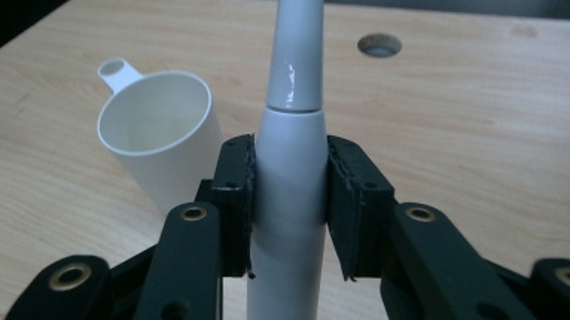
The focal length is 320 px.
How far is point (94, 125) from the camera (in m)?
0.35
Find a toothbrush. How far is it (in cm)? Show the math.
Pixel: (292, 152)
Endpoints: (258, 139), (326, 143)
Size in pixels = √((326 - 258)² + (143 - 139)²) = 68 px
Real size ≈ 1.9 cm
Depth = focal length × real size / size in pixels = 320 × 1.9 / 68 = 8.9 cm
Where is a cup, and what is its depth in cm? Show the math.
Pixel: (158, 122)
Endpoints: (159, 72), (159, 206)
Size in pixels = 206 - 72 = 134 px
Real size ≈ 9.8 cm
Depth = focal length × real size / size in pixels = 320 × 9.8 / 134 = 23.4 cm
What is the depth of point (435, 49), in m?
0.36
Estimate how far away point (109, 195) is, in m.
0.29
